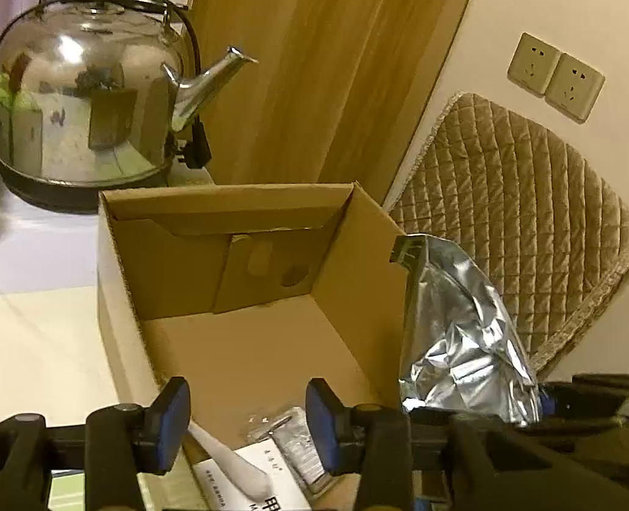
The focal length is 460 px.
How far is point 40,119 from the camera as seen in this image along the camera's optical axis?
1.244ft

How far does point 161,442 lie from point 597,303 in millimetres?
618

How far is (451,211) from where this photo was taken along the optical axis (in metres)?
0.750

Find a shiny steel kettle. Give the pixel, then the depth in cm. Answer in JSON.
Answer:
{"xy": [88, 115], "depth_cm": 39.8}

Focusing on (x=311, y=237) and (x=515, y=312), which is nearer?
(x=311, y=237)

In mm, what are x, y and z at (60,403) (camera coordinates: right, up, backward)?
(-176, -104, -271)

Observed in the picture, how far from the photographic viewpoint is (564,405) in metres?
0.206

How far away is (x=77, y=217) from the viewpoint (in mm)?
426

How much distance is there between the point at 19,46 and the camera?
35.4cm

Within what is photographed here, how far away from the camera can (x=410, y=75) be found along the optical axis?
778 mm

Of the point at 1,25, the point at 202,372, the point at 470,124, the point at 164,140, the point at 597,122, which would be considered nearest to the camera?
the point at 202,372

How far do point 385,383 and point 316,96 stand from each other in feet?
1.626

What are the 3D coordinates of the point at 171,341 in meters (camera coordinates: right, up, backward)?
(-0.114, -0.069, -0.349)

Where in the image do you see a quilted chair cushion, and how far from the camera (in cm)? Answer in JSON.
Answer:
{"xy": [521, 207], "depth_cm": 64.7}

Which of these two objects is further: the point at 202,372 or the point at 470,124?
the point at 470,124

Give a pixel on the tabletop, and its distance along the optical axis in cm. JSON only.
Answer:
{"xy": [27, 316], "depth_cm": 31.4}

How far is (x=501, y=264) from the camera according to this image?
0.673 m

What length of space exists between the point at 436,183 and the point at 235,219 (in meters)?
0.524

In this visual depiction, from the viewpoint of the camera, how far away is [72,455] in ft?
0.267

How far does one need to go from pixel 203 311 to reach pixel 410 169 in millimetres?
631
